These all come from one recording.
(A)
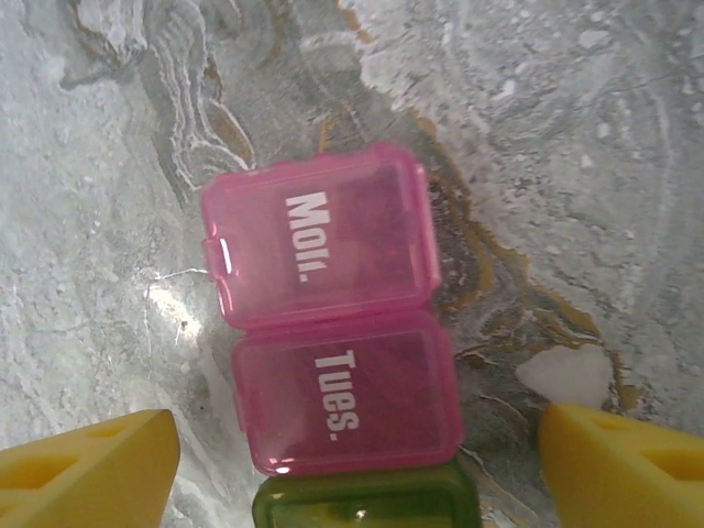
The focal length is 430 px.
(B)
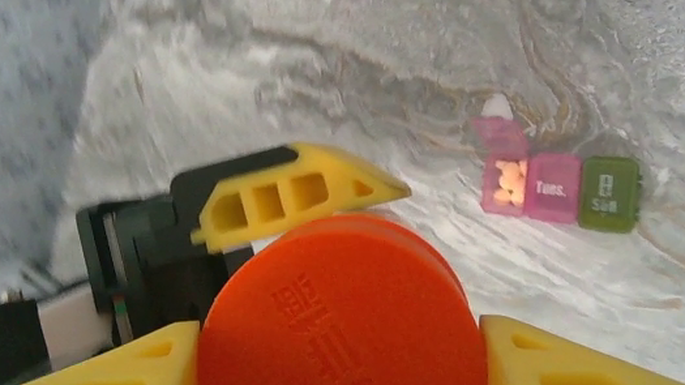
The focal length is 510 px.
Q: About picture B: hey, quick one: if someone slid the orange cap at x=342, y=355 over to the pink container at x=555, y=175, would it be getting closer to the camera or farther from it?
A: Farther.
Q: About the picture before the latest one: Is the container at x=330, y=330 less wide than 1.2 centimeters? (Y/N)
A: N.
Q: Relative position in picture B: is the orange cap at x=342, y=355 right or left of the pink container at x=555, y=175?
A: Left.
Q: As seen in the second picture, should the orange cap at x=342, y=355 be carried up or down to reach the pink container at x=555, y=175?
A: Up.
